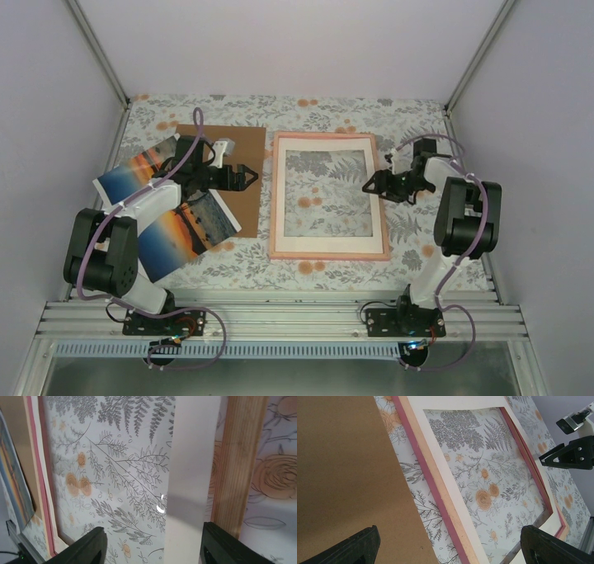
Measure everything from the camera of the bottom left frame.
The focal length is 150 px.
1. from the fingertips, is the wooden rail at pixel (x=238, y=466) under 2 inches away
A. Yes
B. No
B
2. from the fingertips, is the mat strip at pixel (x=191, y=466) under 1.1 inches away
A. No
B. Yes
A
